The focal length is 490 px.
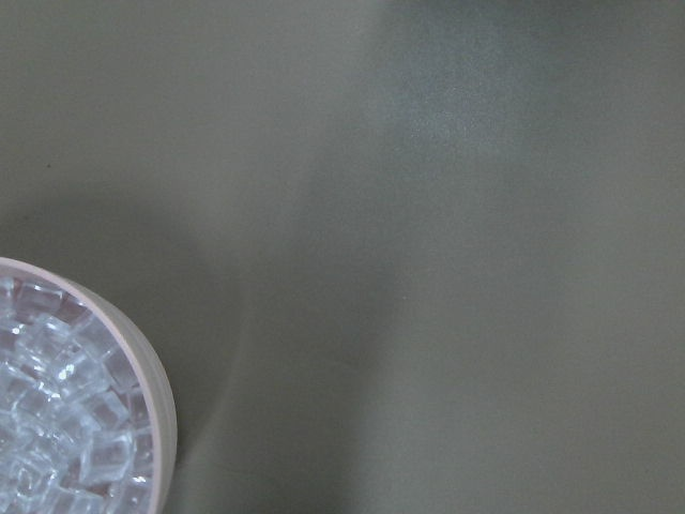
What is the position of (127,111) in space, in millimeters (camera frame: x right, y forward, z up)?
(-153, 351, 102)

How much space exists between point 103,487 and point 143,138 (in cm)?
22.4

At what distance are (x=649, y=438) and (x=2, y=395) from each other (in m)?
0.39

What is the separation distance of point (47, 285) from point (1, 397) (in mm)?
67

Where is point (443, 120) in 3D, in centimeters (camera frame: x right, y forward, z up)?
(6.8, 33.7, 9.2)

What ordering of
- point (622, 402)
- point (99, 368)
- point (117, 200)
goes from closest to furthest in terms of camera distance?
point (99, 368)
point (622, 402)
point (117, 200)

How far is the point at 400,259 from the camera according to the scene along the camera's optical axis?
331 millimetres

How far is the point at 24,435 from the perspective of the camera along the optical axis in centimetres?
27.4

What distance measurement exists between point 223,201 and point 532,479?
0.27m

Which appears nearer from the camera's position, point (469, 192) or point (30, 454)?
point (30, 454)

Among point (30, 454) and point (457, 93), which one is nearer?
point (30, 454)

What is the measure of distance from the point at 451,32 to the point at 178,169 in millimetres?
212

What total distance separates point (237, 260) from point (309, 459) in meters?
0.14

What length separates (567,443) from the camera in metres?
0.32

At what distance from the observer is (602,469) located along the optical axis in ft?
1.03

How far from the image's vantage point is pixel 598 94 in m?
0.33

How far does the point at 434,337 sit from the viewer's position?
12.82 inches

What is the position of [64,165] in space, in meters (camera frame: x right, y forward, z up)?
(-0.198, 0.351, 0.064)

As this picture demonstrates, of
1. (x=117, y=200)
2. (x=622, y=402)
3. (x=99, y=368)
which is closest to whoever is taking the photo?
(x=99, y=368)

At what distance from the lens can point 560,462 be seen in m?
0.32

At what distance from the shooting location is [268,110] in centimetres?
34.5

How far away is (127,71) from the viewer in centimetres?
35.4

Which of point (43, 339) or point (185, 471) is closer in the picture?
point (43, 339)
